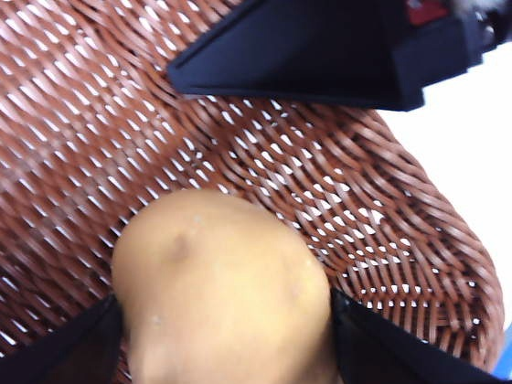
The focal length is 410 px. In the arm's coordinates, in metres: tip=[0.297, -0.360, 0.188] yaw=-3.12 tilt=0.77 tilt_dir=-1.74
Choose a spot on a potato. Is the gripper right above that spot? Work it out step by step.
Potato: pixel (222, 290)
Spot straight below the gripper: (226, 303)
Error right in the picture: about -0.006 m
Error up in the picture: about -0.003 m
Picture right, in the arm's axes = (cos(yaw), sin(yaw)) = (cos(-3.12), sin(-3.12)) = (-1.000, -0.022)
Picture up, in the arm's axes = (-sin(yaw), cos(yaw)) = (0.022, -1.000)
Move = error right * picture right + error up * picture up = -0.006 * (-1.000, -0.022) + (-0.003) * (0.022, -1.000) = (0.006, 0.003) m
New position = tip + move = (0.297, -0.360) + (0.006, 0.003) = (0.303, -0.357) m
Distance to move = sqrt(0.006^2 + 0.003^2) = 0.007 m
Lined up (within 0.02 m)? 0.007 < 0.02, so yes
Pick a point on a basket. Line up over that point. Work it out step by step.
Basket: pixel (61, 128)
Spot straight below the gripper: (226, 303)
Error right in the picture: about -0.065 m
Error up in the picture: about 0.079 m
Picture right, in the arm's axes = (cos(yaw), sin(yaw)) = (cos(-3.12), sin(-3.12)) = (-1.000, -0.022)
Picture up, in the arm's axes = (-sin(yaw), cos(yaw)) = (0.022, -1.000)
Move = error right * picture right + error up * picture up = -0.065 * (-1.000, -0.022) + 0.079 * (0.022, -1.000) = (0.067, -0.078) m
New position = tip + move = (0.297, -0.360) + (0.067, -0.078) = (0.364, -0.438) m
Distance to move = sqrt(0.067^2 + (-0.078)^2) = 0.103 m
Lined up before the move (within 0.02 m)? 0.103 >= 0.02, so no
